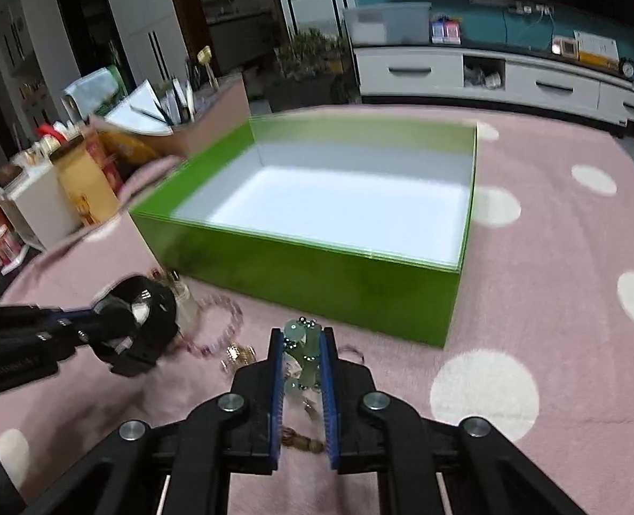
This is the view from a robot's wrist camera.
Query: How far do you reckon the point at (76, 69) is from the point at (60, 207), in cm? Digits only.
Result: 362.9
Query: Can you measure the point at (208, 502) to the point at (237, 147), in cm? Digits only.
Result: 38.5
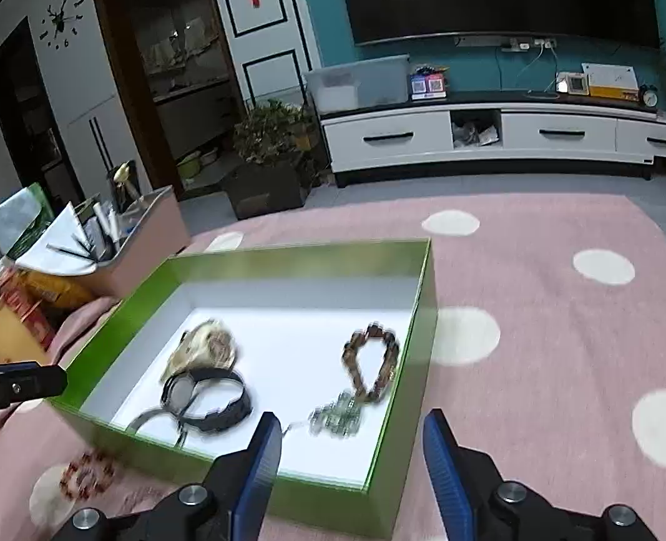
Query: How far do you reckon the point at (70, 336) is from the point at (347, 27), in cm? Digits only.
Result: 193.0
Query: Can you measure the point at (224, 438) to the point at (588, 385), in cm? Digits only.
Result: 26.9
